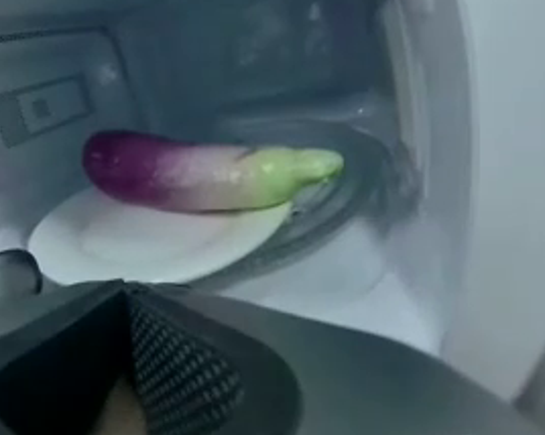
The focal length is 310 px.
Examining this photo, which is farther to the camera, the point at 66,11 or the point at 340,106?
the point at 340,106

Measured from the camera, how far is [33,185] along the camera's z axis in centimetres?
22.0

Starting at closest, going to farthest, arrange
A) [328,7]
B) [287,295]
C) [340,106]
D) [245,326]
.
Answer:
1. [245,326]
2. [287,295]
3. [328,7]
4. [340,106]

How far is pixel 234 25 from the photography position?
0.285m

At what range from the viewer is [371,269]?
0.141 meters

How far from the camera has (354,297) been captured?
127mm

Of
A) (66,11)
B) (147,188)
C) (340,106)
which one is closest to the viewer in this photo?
(147,188)

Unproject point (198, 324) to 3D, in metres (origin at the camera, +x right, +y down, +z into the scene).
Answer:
(-0.019, 0.031, 0.089)

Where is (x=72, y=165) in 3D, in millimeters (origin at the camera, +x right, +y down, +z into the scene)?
(-201, -46, 268)

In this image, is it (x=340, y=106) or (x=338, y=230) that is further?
(x=340, y=106)

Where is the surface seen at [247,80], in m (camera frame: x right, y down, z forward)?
(-0.020, -0.147, 0.322)

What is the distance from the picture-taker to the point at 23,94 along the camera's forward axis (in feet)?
0.686

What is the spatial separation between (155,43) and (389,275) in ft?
1.075

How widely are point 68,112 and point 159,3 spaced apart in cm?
16.7

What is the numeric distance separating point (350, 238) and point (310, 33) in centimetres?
21.8

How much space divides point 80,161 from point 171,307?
0.261m

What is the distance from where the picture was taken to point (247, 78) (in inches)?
12.64

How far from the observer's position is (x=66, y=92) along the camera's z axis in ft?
0.859

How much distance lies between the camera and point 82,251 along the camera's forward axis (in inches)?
5.35

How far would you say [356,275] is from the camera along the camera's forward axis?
139 mm

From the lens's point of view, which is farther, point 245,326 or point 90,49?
point 90,49

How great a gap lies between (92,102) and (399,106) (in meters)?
0.322

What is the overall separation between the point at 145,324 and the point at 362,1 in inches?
11.73
